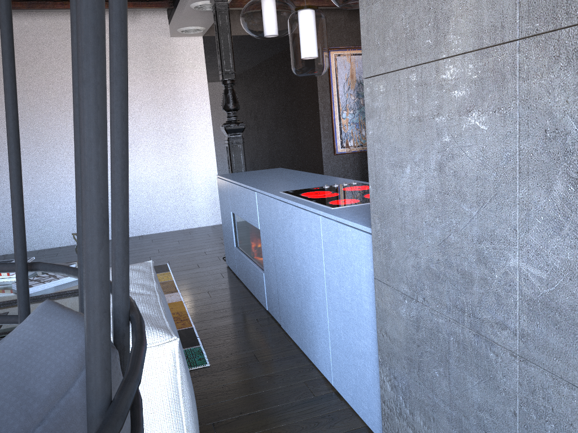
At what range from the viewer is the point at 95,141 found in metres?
0.22

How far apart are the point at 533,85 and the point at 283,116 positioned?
7.68 meters

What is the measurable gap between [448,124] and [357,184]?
1699mm

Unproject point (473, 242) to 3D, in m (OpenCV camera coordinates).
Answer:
(0.44, 0.05, 1.20)

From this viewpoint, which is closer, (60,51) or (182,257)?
(182,257)

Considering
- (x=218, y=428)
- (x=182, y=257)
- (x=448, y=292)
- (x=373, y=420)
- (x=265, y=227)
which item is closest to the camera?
(x=448, y=292)

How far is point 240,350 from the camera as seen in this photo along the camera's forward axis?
110 inches

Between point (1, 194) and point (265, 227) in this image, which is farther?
point (1, 194)

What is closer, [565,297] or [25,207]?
[565,297]

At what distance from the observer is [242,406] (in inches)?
88.3

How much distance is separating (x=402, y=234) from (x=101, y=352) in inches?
53.0

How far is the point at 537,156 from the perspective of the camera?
3.22 ft

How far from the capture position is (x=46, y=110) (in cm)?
587

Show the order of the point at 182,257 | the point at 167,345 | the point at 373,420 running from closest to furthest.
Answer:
1. the point at 167,345
2. the point at 373,420
3. the point at 182,257

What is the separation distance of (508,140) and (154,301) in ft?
4.20

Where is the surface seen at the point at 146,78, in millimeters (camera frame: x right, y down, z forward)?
(-1755, -1746, 6162)

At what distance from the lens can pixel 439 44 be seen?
1.22 metres

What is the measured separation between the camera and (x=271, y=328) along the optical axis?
308cm

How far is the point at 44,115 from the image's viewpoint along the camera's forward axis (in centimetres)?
587

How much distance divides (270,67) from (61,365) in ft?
29.2

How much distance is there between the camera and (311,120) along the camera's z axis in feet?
23.9

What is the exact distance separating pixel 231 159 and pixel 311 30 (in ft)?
7.64

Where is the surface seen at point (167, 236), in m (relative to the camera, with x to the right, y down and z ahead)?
(-1.50, 0.21, 6.20)
